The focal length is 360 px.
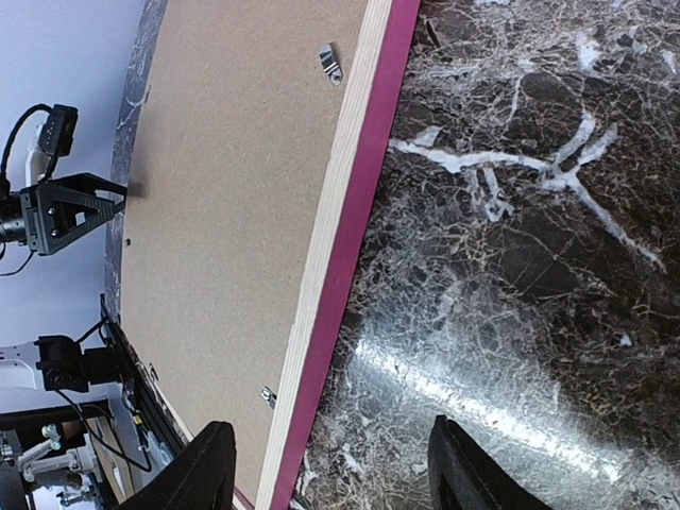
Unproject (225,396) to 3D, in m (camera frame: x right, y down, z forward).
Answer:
(-0.076, 0.102, 0.244)

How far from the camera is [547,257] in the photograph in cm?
11.0

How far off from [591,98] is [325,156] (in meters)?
0.115

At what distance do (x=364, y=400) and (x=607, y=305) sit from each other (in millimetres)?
119

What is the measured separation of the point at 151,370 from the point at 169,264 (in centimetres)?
16.3

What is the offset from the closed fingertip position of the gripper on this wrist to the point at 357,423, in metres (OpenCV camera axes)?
(0.013, 0.034, 0.080)

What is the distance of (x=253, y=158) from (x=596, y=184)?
6.86 inches

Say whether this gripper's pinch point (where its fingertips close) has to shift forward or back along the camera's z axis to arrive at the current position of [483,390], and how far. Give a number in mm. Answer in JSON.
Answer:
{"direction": "forward", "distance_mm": 33}

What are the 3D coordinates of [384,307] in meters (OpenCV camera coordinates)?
(0.024, 0.023, 0.162)

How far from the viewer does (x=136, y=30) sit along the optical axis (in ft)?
1.863

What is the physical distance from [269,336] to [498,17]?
194 mm

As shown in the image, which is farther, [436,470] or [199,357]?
[199,357]

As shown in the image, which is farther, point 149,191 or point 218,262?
point 149,191

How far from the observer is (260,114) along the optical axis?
0.653ft

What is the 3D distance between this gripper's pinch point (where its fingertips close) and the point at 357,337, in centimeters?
8.1

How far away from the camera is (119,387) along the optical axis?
22.47 inches

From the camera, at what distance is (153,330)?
0.362 m

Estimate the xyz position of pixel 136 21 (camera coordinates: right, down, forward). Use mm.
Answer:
(-394, -475, 561)

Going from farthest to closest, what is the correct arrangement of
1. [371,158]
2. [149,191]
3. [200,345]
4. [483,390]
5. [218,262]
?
[149,191] → [200,345] → [218,262] → [371,158] → [483,390]

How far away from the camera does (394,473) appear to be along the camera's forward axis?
0.156 m

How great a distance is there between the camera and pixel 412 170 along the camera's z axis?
0.149 meters

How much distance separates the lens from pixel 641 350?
0.085 metres

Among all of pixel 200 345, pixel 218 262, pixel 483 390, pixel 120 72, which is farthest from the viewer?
pixel 120 72

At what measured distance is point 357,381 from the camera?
0.567ft

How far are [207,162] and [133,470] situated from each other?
2.462 ft

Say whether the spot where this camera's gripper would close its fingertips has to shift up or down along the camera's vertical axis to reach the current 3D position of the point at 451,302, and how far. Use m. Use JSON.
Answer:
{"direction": "up", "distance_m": 0.034}

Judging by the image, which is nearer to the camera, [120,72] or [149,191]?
[149,191]
